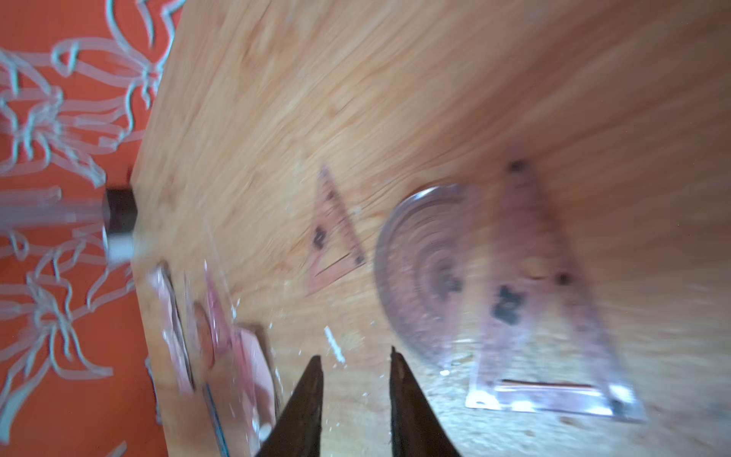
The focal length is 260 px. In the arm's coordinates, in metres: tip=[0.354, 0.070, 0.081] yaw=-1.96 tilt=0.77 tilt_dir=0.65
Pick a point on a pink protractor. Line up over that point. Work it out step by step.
Pink protractor: pixel (419, 273)
Spot straight below the gripper: (436, 307)
Gap right in the picture: about -0.010 m
Gap up in the picture: about 0.017 m
Picture right, in the arm's axes = (cos(yaw), sin(yaw)) = (cos(-1.96), sin(-1.96)) = (-0.379, -0.925)
Picture up, in the arm's axes = (-sin(yaw), cos(yaw)) = (0.925, -0.379)
Move = gap right * picture right + gap up * picture up = -0.010 * (-0.379, -0.925) + 0.017 * (0.925, -0.379) = (0.020, 0.003) m
Target = tip + move = (0.354, 0.070) + (0.020, 0.003) = (0.374, 0.073) m
Length of the move = sqrt(0.020^2 + 0.003^2) = 0.02022 m
Already lined up (within 0.02 m)? 0.02022 >= 0.02, so no
